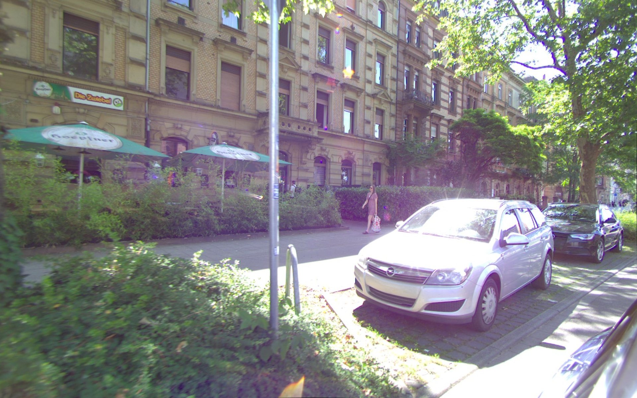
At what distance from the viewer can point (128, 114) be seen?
1288cm

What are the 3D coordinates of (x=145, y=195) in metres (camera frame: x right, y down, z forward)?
(-4.14, 0.01, 8.06)

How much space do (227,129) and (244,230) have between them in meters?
7.41

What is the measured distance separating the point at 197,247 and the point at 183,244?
0.55m

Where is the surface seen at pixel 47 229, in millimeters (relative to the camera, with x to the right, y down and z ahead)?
(-5469, 670, 6751)

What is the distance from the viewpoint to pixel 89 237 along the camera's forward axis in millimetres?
7589

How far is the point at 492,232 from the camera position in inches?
172

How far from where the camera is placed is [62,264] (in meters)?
6.02

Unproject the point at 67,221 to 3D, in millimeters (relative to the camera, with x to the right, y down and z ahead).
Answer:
(-5235, 535, 6975)

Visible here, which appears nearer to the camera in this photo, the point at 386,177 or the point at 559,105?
the point at 559,105

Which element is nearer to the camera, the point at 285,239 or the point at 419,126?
the point at 285,239

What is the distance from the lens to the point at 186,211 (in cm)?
885

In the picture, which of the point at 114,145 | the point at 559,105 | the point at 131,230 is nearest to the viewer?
the point at 131,230

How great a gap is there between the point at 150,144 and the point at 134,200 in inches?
260

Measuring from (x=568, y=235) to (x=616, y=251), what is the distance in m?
3.39

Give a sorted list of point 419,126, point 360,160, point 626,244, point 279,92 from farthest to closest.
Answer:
point 419,126
point 360,160
point 626,244
point 279,92

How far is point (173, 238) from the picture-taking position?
8459 millimetres

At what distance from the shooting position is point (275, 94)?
7.09ft

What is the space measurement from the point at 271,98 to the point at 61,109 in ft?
42.3

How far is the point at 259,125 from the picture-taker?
1663cm

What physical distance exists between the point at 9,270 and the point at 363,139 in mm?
19169

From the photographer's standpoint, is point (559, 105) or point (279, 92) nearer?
point (279, 92)

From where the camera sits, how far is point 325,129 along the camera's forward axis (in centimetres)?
1959
